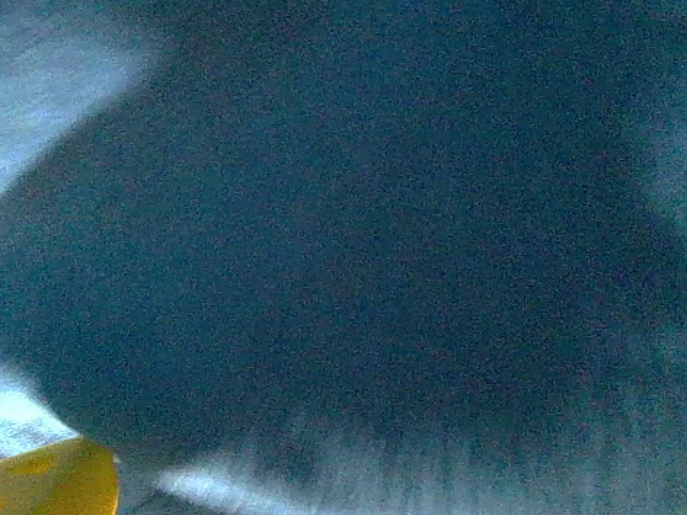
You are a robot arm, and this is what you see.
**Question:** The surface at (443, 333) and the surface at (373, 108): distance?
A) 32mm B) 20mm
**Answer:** A

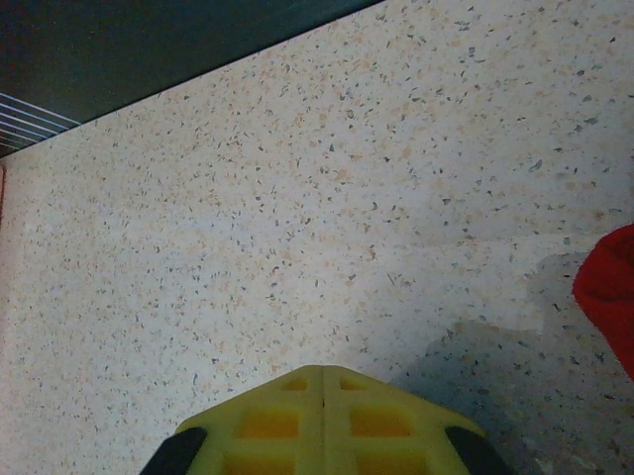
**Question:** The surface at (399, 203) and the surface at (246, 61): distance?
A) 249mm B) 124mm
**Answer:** B

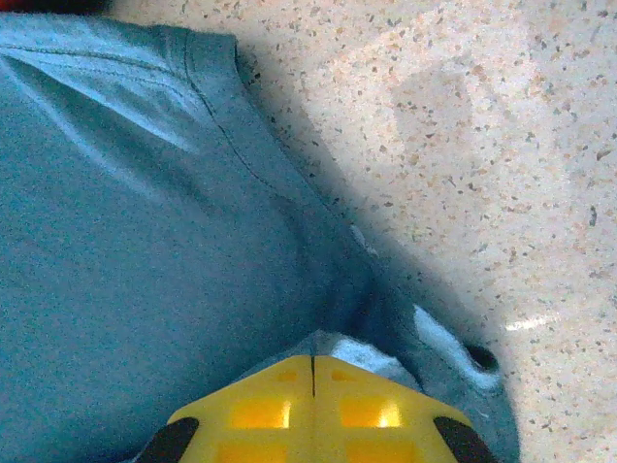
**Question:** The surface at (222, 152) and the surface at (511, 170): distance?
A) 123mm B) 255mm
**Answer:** A

